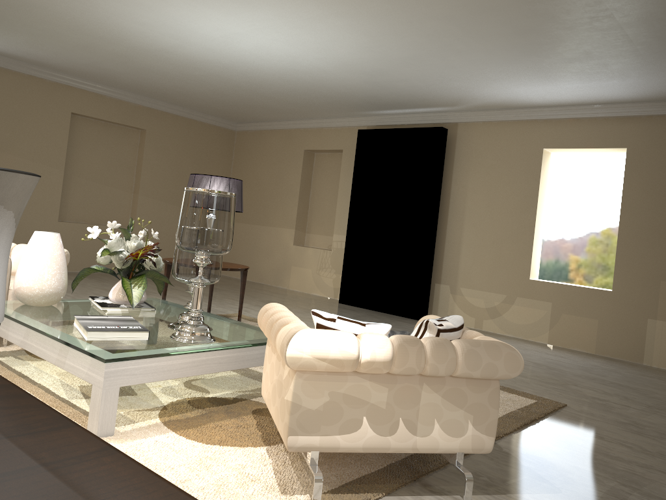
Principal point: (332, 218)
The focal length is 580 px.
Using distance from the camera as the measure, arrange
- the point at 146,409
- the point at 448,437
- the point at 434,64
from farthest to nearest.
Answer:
the point at 434,64, the point at 146,409, the point at 448,437

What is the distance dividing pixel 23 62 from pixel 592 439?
21.9ft

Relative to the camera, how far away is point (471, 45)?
4.32 m

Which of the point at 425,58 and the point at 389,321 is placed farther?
the point at 389,321

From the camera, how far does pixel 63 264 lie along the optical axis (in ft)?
9.97

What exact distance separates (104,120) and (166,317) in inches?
172

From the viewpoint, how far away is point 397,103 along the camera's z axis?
6.45 meters

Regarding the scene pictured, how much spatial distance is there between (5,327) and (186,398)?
92 centimetres

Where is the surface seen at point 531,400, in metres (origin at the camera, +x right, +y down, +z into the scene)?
(1.16, 1.06, 3.38)

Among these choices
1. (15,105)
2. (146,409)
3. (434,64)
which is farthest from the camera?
(15,105)

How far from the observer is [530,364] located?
453cm

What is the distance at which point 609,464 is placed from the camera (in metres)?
2.51

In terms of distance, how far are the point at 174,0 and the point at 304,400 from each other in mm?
3263

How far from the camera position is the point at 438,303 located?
647 centimetres

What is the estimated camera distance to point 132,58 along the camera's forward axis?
19.0 feet

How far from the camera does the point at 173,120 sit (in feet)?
26.6

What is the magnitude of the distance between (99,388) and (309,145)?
6067 millimetres

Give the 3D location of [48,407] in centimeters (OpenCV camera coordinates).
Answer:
(-9, 6, 18)

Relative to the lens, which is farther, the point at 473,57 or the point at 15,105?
the point at 15,105

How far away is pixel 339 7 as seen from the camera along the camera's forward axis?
387cm

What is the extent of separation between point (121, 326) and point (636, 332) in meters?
4.55

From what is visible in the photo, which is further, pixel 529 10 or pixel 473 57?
pixel 473 57

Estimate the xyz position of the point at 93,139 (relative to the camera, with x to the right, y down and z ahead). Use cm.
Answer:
(-307, -102, 738)
